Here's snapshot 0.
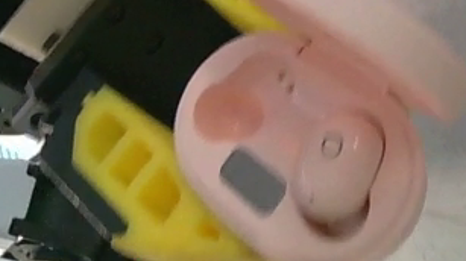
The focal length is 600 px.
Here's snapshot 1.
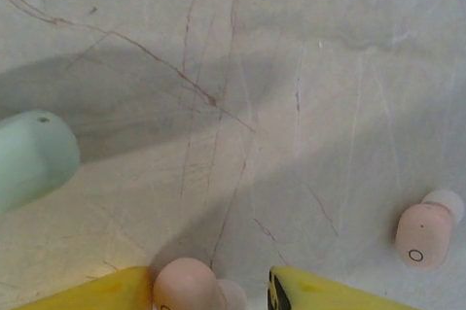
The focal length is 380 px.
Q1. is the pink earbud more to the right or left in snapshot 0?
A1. Right

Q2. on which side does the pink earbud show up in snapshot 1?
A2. Right

